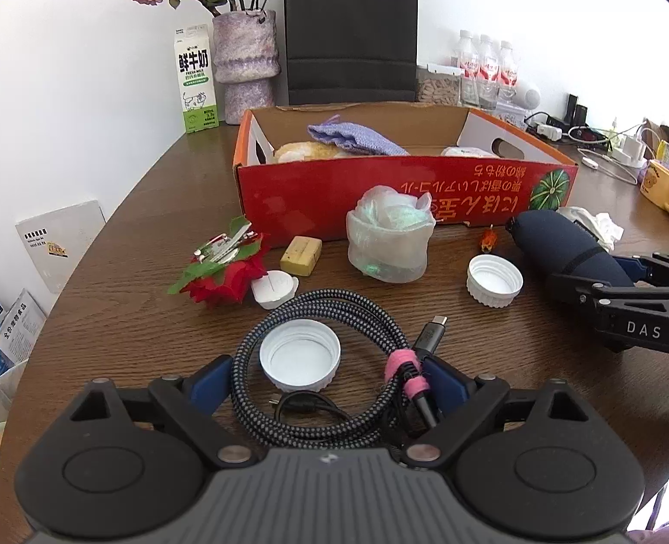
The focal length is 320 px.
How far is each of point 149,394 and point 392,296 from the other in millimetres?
162

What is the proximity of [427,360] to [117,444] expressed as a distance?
4.78 inches

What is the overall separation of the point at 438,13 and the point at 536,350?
0.764 m

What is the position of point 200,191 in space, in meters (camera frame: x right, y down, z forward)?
(-0.157, -0.095, 0.349)

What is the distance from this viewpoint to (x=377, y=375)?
0.167 metres

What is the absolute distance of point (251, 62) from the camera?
49.9 cm

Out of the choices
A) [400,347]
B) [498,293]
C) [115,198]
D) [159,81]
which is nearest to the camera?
[400,347]

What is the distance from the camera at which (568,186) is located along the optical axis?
264 mm

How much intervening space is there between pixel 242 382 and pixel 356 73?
23.92 inches

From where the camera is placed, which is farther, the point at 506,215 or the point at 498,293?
the point at 506,215

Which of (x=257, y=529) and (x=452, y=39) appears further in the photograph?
(x=452, y=39)

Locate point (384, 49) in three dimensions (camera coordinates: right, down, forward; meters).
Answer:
(0.099, -0.436, 0.517)

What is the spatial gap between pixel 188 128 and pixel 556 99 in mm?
990

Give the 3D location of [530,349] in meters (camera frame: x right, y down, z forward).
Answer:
(0.126, 0.049, 0.175)

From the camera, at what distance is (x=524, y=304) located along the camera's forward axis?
0.670 ft

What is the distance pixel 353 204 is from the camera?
0.773 ft

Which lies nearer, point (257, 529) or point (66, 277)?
point (257, 529)

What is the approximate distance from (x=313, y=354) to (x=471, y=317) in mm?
108

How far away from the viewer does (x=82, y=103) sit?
54.7 centimetres

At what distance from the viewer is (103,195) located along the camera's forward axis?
0.723m

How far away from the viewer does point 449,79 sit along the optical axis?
56.4 cm

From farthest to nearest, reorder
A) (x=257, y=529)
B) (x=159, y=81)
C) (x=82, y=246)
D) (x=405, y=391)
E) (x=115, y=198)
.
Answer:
(x=82, y=246)
(x=115, y=198)
(x=159, y=81)
(x=405, y=391)
(x=257, y=529)

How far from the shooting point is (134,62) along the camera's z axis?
1.731 feet
